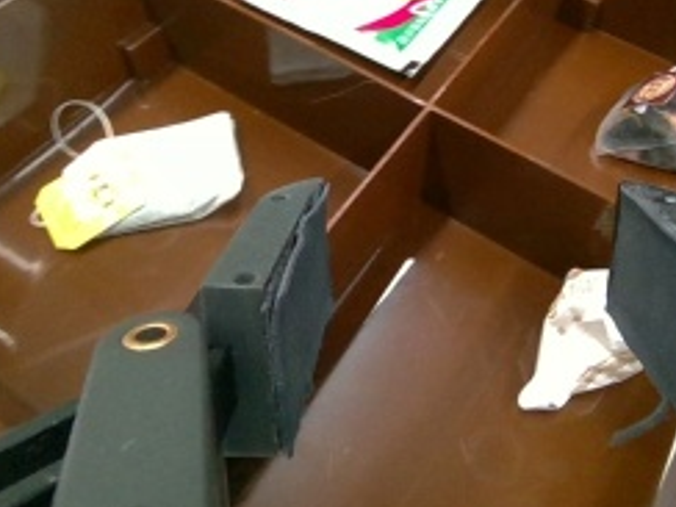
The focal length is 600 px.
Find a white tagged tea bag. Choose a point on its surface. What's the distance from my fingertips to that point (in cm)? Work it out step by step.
Where the fingertips would meet: at (470, 234), depth ≈ 11.4 cm
White tagged tea bag: at (150, 178), depth ≈ 20.2 cm
Ahead = object depth − fingertip depth = 20.2 − 11.4 = 8.8 cm
Right of the fingertips ≈ -10.0 cm
Down from the fingertips ≈ -1.3 cm
Straight-line distance = √(ahead² + right² + down²) = √(8.8² + (-10.0)² + (-1.3)²) = 13.4 cm
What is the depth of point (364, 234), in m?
0.175
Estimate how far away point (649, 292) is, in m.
0.089
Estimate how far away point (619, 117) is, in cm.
21.9
